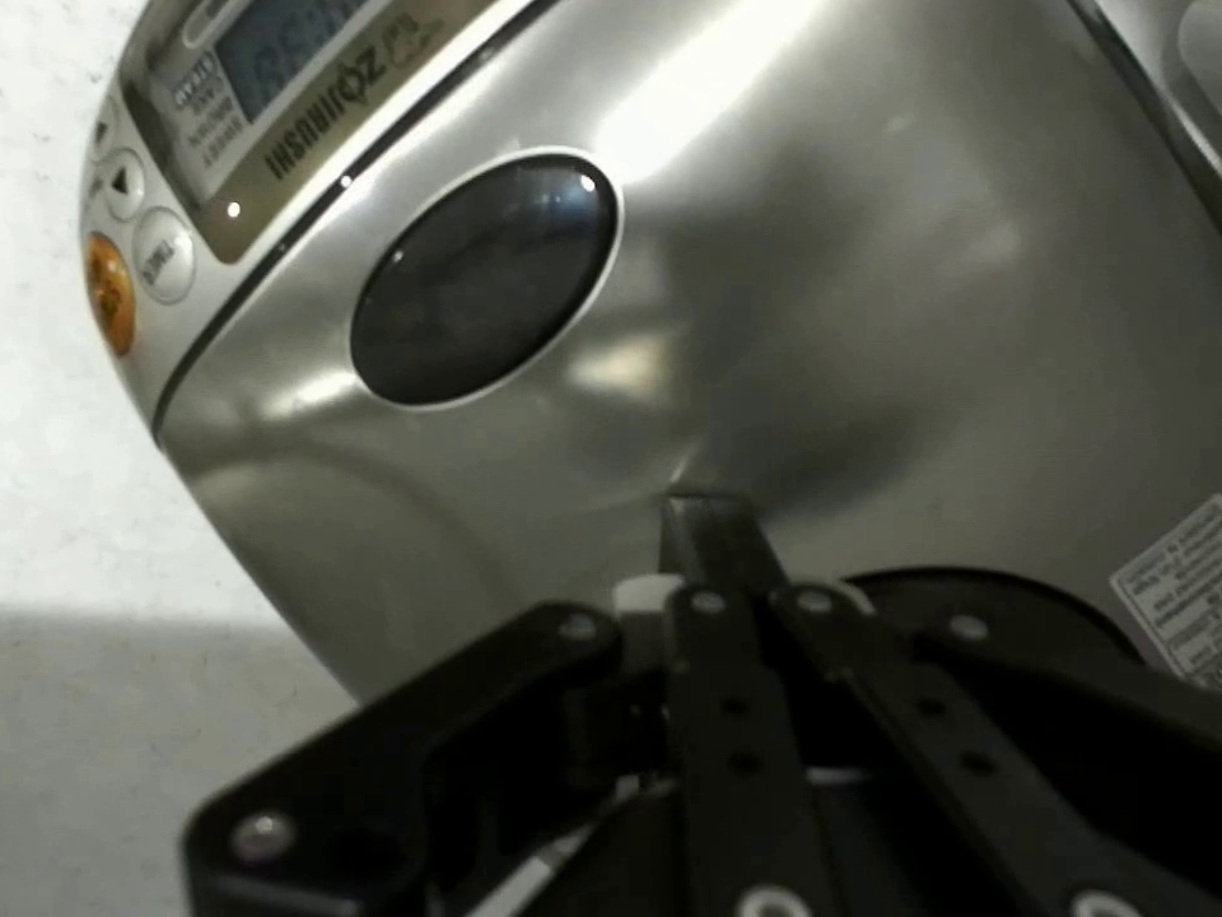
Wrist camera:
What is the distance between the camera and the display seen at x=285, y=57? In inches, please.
7.1in
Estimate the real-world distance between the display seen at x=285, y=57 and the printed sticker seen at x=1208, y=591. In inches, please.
8.1in
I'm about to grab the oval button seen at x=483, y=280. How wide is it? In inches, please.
1.2in
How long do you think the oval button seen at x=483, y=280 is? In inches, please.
2.3in
